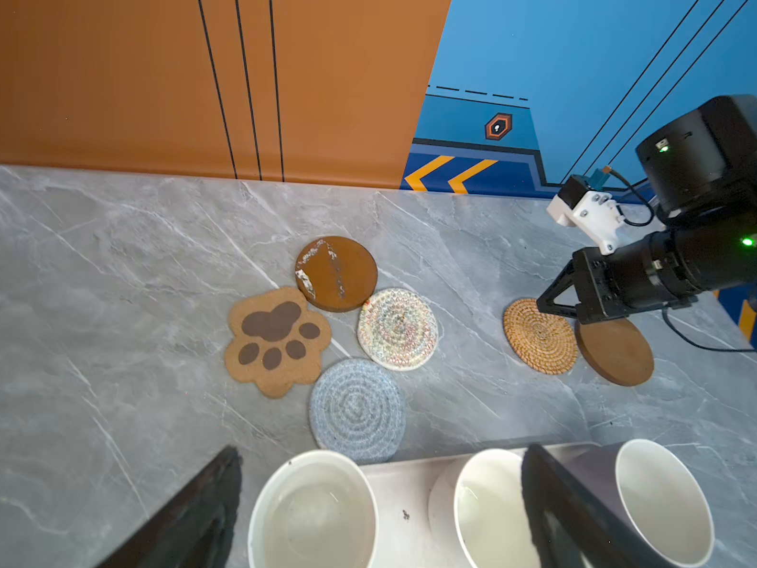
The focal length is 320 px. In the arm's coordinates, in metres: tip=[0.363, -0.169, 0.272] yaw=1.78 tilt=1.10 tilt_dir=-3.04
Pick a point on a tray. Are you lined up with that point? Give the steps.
Tray: pixel (409, 551)
Going straight down, the gripper lands at: (322, 510)
Gap right in the image ≈ 0.082 m
Gap up in the image ≈ -0.030 m
Image right, in the arm's axes = (cos(yaw), sin(yaw)) = (cos(1.78), sin(1.78)) = (-0.208, 0.978)
Image up, in the arm's axes = (-sin(yaw), cos(yaw)) = (-0.978, -0.208)
Move = gap right · image right + gap up · image up = 0.082 · (-0.208, 0.978) + (-0.030) · (-0.978, -0.208) = (0.012, 0.086) m
Goal = tip + move = (0.363, -0.169) + (0.012, 0.086) = (0.375, -0.083) m
Distance to move = √(0.012² + 0.086²) = 0.087 m
Lined up (within 0.02 m)? 0.087 ≥ 0.02, so no
